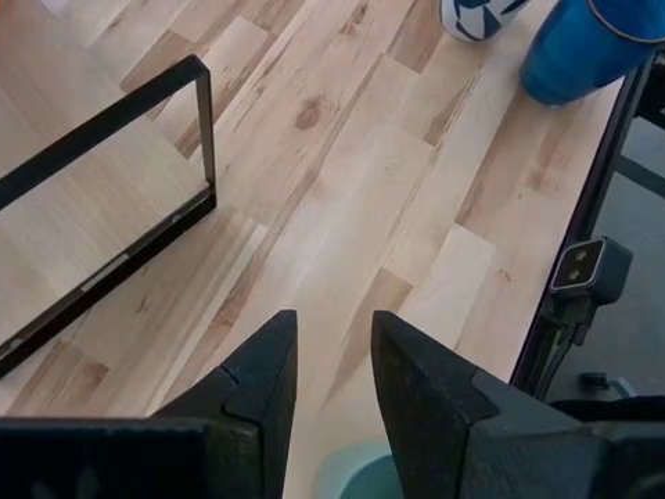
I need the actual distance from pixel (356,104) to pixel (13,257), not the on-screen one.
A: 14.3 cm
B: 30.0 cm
B
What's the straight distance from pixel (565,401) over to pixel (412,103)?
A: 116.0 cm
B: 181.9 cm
A
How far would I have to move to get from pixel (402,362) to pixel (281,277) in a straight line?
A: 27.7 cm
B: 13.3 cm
A
